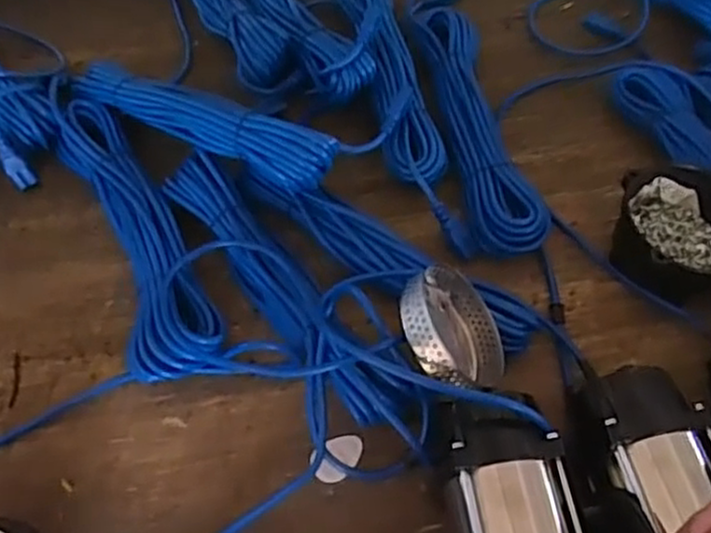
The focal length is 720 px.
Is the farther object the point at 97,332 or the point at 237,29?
the point at 237,29

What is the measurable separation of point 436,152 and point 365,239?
14.4 cm

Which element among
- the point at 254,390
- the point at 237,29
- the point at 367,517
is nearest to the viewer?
the point at 367,517

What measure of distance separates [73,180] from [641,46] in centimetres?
70.2

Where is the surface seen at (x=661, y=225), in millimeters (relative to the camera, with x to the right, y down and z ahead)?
(312, -42, 724)

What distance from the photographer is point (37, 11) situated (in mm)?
960

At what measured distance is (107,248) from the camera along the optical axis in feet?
2.490

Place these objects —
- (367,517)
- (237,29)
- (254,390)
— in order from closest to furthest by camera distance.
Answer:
(367,517), (254,390), (237,29)

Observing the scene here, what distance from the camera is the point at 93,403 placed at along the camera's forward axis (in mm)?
664

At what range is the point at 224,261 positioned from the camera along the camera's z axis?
0.741 metres

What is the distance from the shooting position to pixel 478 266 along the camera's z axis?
0.736m

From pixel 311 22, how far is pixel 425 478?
536mm

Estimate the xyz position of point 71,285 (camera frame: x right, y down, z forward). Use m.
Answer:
(-0.282, 0.019, 0.735)

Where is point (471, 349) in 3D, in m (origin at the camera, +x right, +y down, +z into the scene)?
(0.102, 0.073, 0.629)

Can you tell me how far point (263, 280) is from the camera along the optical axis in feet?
2.241

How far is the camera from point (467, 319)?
0.640 meters

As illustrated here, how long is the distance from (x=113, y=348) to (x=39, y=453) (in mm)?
109

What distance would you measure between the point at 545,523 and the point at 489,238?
29.1 cm

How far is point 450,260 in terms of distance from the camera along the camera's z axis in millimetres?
724

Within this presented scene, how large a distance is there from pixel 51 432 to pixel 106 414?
0.161ft

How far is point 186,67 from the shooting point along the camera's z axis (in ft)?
2.955

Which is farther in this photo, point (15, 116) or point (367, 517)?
point (15, 116)

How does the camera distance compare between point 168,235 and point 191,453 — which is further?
point 168,235
